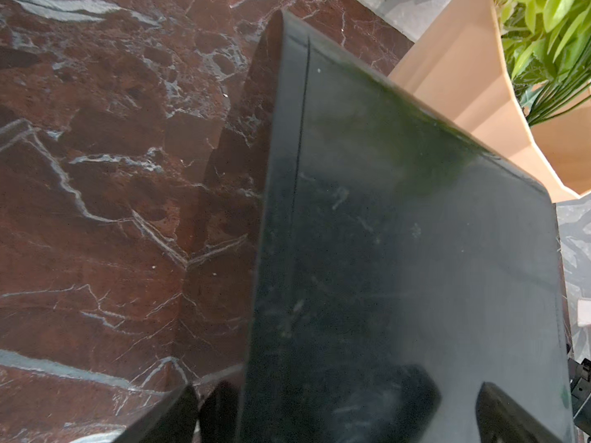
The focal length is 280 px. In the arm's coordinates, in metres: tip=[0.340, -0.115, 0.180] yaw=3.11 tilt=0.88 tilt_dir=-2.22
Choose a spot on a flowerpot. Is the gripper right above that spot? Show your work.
Flowerpot: at (451, 68)
Where the gripper would land: (219, 343)
Offset right in the picture ≈ 0.111 m
Offset up in the picture ≈ 0.188 m
Picture right, in the arm's axes = (cos(yaw), sin(yaw)) = (cos(3.11), sin(3.11)) = (-1.000, 0.032)
Picture up, in the arm's axes = (-sin(yaw), cos(yaw)) = (-0.032, -1.000)
Move = offset right * picture right + offset up * picture up = 0.111 * (-1.000, 0.032) + 0.188 * (-0.032, -1.000) = (-0.117, -0.184) m
Goal = tip + move = (0.340, -0.115) + (-0.117, -0.184) = (0.223, -0.299) m
Length of the move = sqrt((-0.117)^2 + (-0.184)^2) = 0.218 m
Lined up (within 0.02 m)? 0.218 >= 0.02, so no
